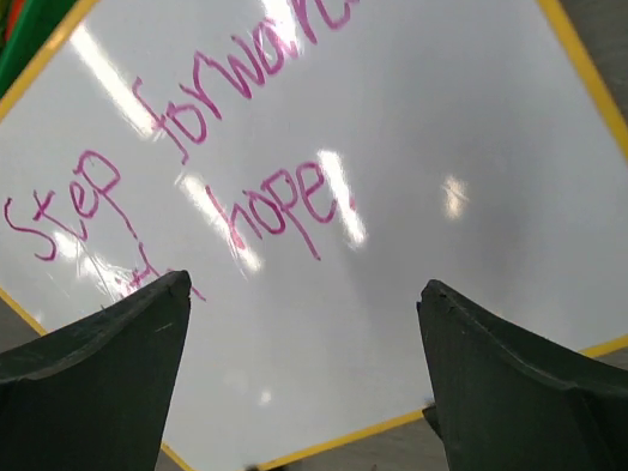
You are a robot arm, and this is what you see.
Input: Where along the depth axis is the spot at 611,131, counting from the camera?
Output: 18 cm.
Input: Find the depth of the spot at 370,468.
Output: 32 cm.
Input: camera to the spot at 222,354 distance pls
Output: 29 cm.
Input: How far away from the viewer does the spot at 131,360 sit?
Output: 10 cm.
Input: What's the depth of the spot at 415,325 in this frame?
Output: 25 cm.
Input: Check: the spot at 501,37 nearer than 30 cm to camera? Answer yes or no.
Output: Yes.
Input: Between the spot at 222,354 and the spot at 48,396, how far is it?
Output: 23 cm.
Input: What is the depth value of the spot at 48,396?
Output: 7 cm.
